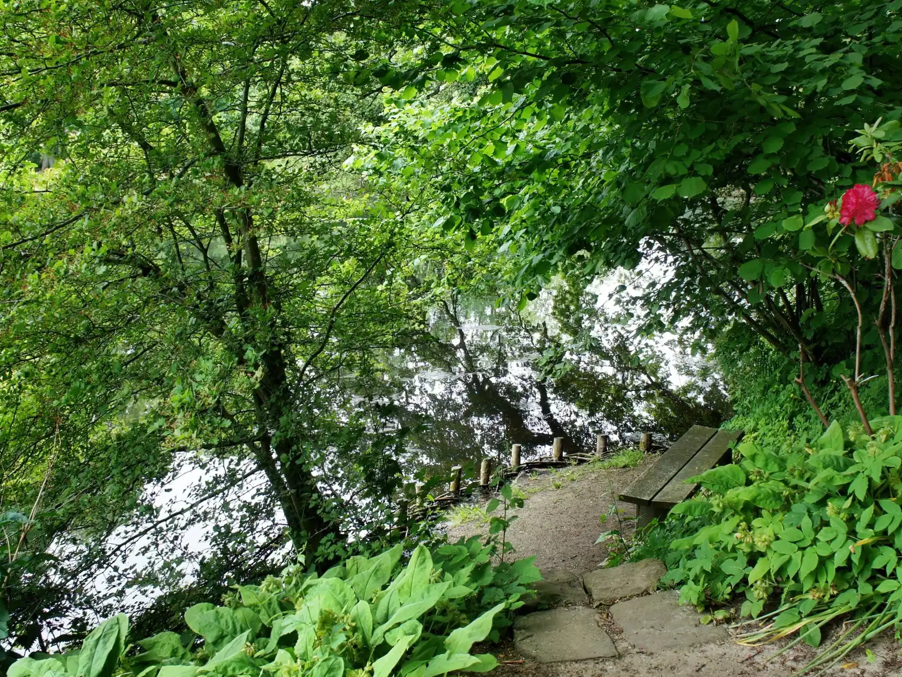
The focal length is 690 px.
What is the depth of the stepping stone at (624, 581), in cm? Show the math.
Edge pixels: (584, 587), (666, 569)
Real size ≈ 39.9 cm
Size in pixels = √((666 - 584)² + (587 - 569)²) = 84 px
Depth = focal length × real size / size in pixels = 690 × 39.9 / 84 = 327.8 cm
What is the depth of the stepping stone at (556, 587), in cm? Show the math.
Edge pixels: (525, 603), (588, 596)
Real size ≈ 30.3 cm
Size in pixels = √((588 - 525)² + (603 - 596)²) = 63 px
Depth = focal length × real size / size in pixels = 690 × 30.3 / 63 = 331.9 cm
